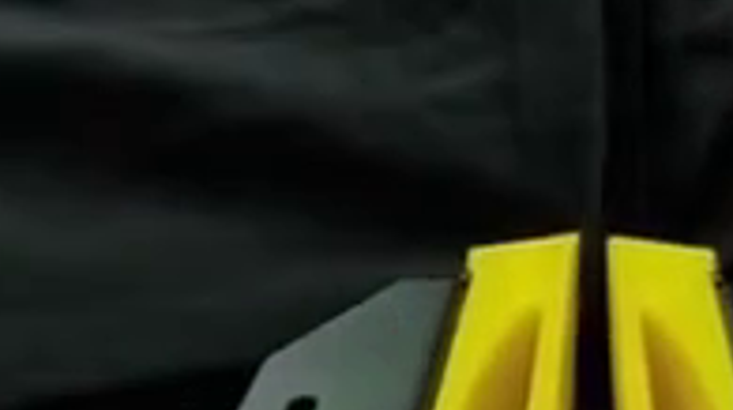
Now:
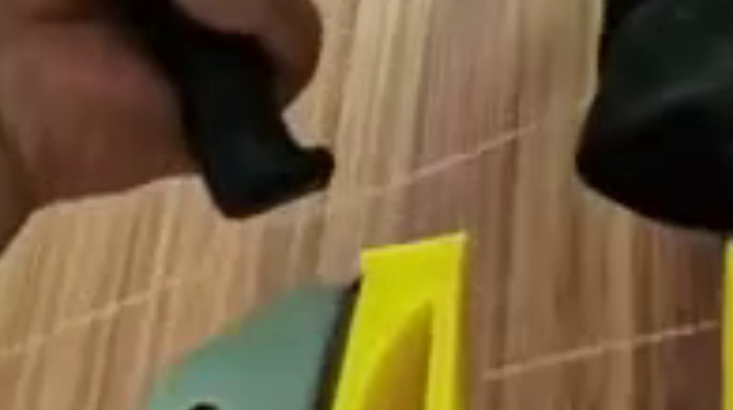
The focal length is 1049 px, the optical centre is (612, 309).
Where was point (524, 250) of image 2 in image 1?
out of view
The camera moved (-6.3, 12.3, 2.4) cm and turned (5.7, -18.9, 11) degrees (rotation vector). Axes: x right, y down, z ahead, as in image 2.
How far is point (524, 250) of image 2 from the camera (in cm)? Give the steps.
In image 1: out of view, so can't triangulate
Estimated depth ≈ 29.6 cm
